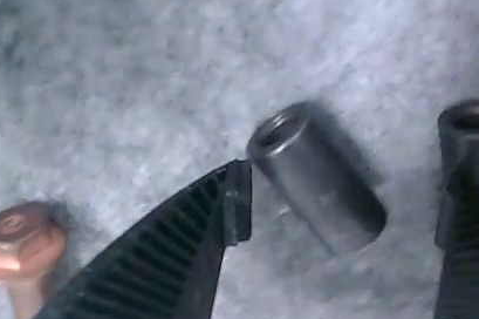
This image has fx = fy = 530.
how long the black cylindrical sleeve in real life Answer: About 4 cm
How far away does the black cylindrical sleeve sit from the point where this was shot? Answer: About 12 cm
